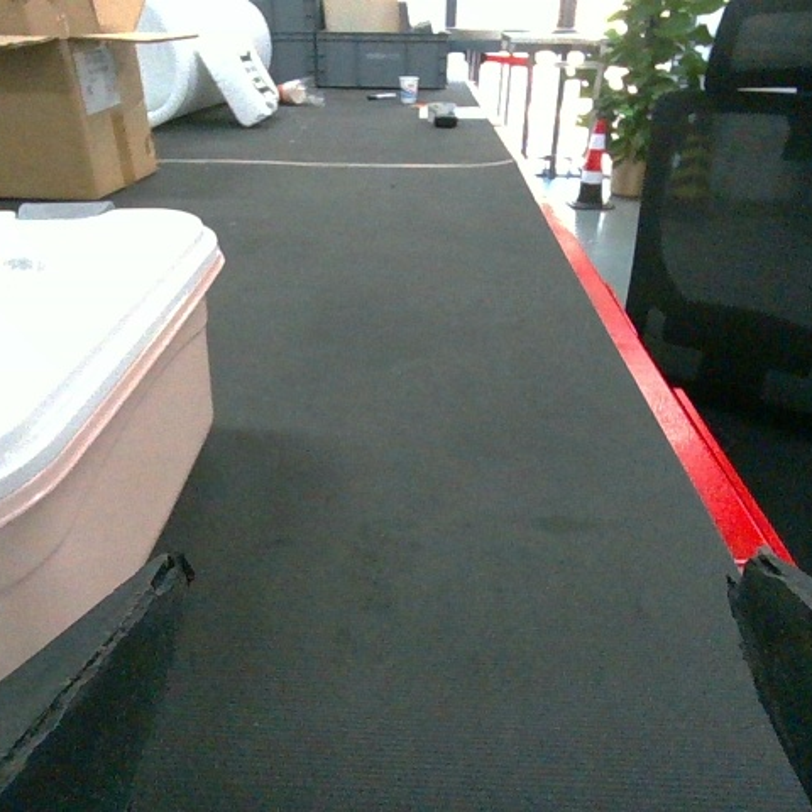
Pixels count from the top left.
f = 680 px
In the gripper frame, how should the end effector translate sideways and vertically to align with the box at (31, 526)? Left: 147mm, down: 90mm
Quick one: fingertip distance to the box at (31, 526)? About 210mm
